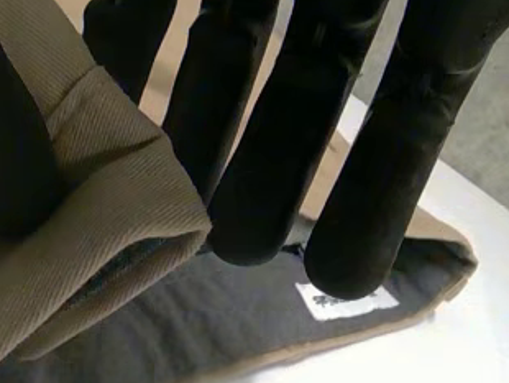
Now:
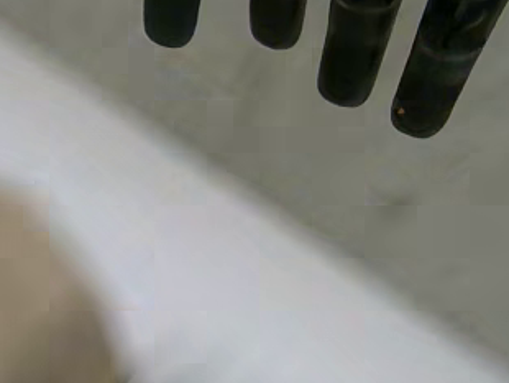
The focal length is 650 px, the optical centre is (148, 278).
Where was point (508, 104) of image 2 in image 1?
out of view
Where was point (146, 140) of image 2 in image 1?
out of view
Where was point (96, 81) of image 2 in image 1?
out of view
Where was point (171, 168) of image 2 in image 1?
out of view
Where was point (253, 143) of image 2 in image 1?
out of view
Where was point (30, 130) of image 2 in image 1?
out of view
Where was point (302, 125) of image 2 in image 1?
out of view
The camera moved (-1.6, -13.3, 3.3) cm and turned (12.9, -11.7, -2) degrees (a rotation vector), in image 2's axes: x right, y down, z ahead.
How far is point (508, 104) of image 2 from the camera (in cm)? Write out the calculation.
Match in image 1: out of view, so can't triangulate
Depth: about 52.5 cm
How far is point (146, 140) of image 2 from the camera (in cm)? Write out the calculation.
Match in image 1: out of view, so can't triangulate
Depth: about 66.5 cm
